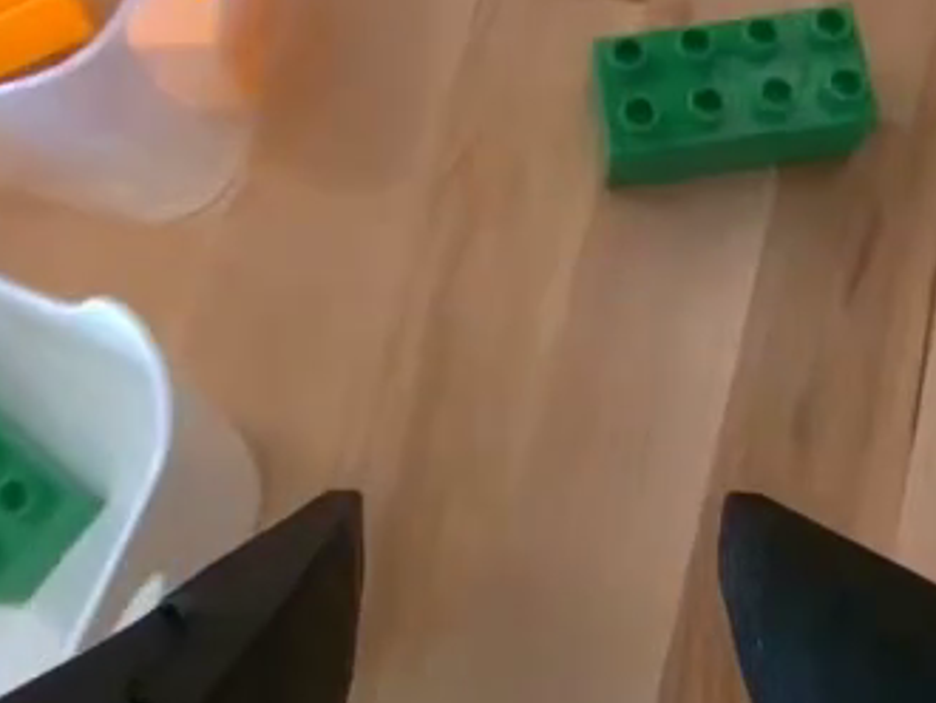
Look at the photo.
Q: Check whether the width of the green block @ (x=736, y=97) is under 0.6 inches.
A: no
